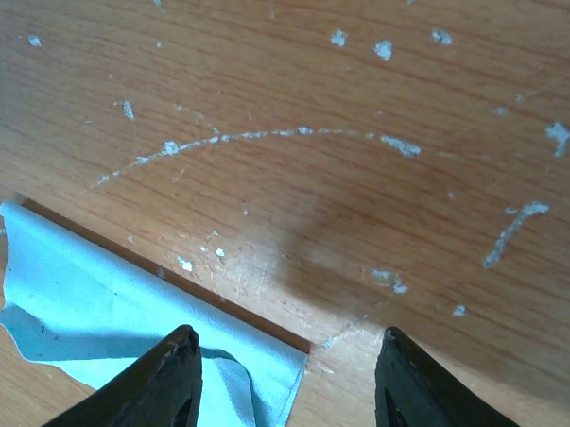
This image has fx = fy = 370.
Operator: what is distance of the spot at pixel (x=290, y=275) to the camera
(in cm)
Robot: From the lens, the spot at pixel (x=290, y=275) is about 11.5 centimeters away.
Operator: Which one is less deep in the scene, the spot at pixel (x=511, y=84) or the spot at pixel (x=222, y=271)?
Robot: Measured from the camera, the closer of the spot at pixel (x=511, y=84) and the spot at pixel (x=222, y=271) is the spot at pixel (x=511, y=84).
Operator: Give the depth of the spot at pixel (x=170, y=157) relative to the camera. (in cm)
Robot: The distance from the camera to the spot at pixel (x=170, y=157) comes out to 12.3 centimeters.
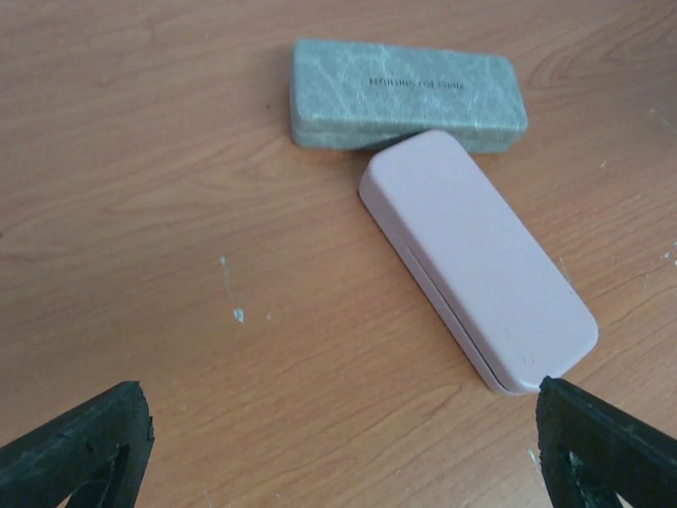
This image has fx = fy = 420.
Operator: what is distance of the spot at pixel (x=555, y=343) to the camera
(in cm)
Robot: From the lens, the spot at pixel (x=555, y=343) is about 22.6 centimeters away.
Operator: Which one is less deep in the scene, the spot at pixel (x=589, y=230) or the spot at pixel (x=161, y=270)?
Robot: Measured from the camera, the closer of the spot at pixel (x=589, y=230) and the spot at pixel (x=161, y=270) is the spot at pixel (x=161, y=270).
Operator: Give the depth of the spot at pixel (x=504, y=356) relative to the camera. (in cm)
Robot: The distance from the camera to the spot at pixel (x=504, y=356) comes out to 21.9 centimeters.
